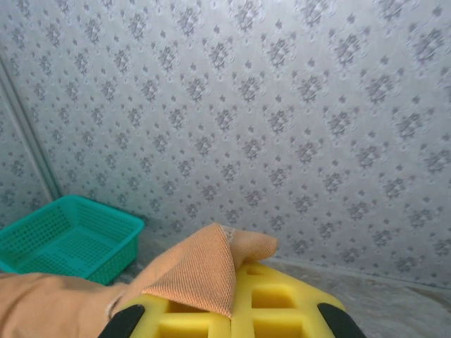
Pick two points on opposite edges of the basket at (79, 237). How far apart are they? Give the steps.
Physical size ≈ 36.3 cm
Edges: (4, 229), (137, 246)
Apparent size = √((137 - 4)² + (246 - 229)²) = 134 px
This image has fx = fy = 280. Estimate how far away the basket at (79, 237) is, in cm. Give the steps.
Depth = focal length · physical size / apparent size = 280 · 36.3 / 134 = 75.9 cm
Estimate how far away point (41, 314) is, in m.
0.216
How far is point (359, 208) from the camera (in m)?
0.586
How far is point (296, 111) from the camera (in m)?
0.536
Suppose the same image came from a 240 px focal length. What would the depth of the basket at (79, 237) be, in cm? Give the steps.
Depth = focal length · physical size / apparent size = 240 · 36.3 / 134 = 65.0 cm
